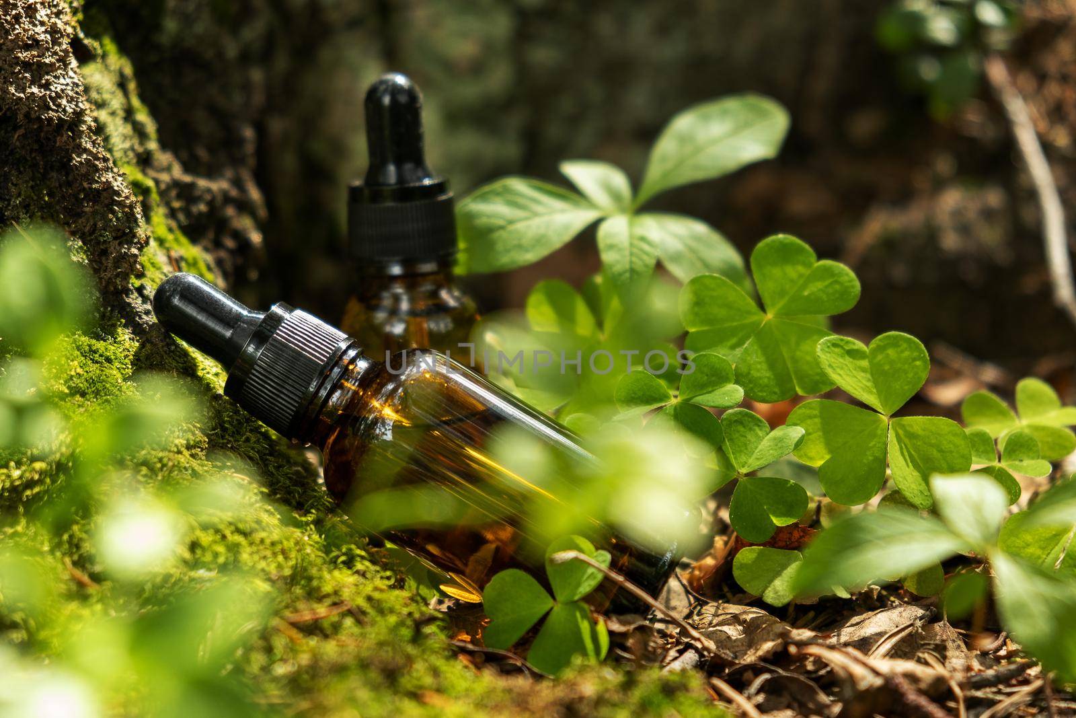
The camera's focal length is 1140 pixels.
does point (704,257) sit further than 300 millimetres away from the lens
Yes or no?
No.
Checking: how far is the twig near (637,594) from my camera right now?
The camera is 19.1 centimetres from the twig near (637,594).
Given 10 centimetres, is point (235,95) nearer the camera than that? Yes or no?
No.
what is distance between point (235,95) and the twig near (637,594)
Best guess: 17.3 centimetres.
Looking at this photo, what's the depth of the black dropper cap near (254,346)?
I'd say 20.4 centimetres.
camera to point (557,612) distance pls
About 19.0 centimetres.
